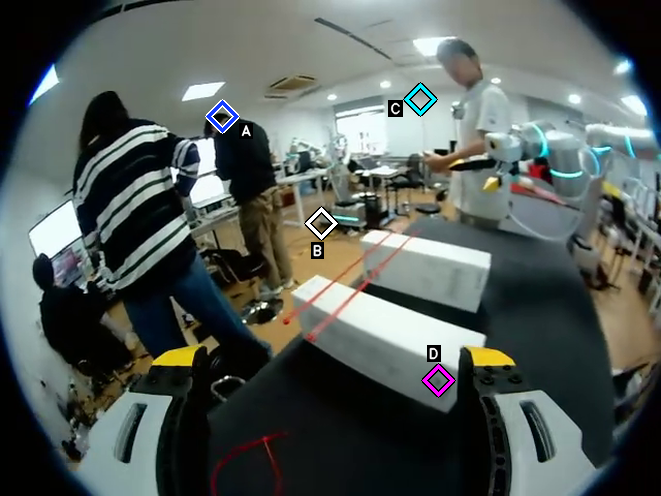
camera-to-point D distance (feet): 0.6
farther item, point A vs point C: point C
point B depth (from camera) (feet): 10.4
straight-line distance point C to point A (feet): 14.9
